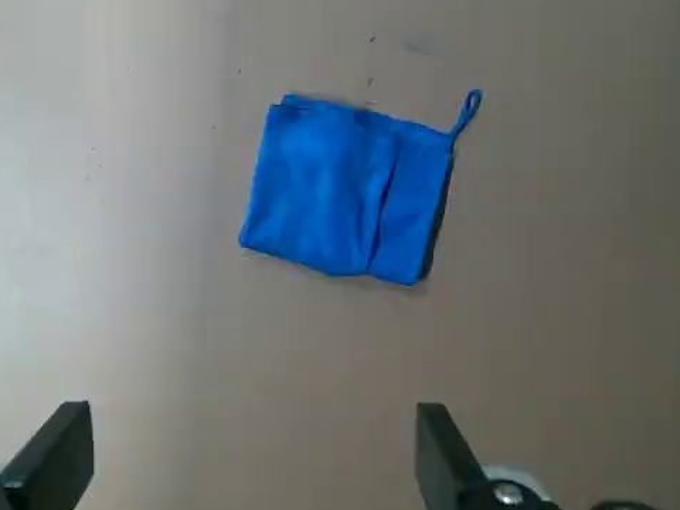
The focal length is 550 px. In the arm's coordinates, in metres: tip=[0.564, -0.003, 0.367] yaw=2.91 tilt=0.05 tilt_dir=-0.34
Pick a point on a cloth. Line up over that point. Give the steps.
Cloth: pixel (350, 179)
Spot straight below the gripper: (297, 234)
Error right in the image ≈ 0.047 m
Error up in the image ≈ 0.050 m
Image right, in the arm's axes = (cos(yaw), sin(yaw)) = (cos(2.91), sin(2.91)) = (-0.973, 0.230)
Image up, in the arm's axes = (-sin(yaw), cos(yaw)) = (-0.230, -0.973)
Move = error right × image right + error up × image up = 0.047 × (-0.973, 0.230) + 0.050 × (-0.230, -0.973) = (-0.057, -0.038) m
Target = tip + move = (0.564, -0.003) + (-0.057, -0.038) = (0.507, -0.041) m
Distance to move = √((-0.057)² + (-0.038)²) = 0.069 m
Lined up already (within 0.02 m)? 0.069 ≥ 0.02, so no
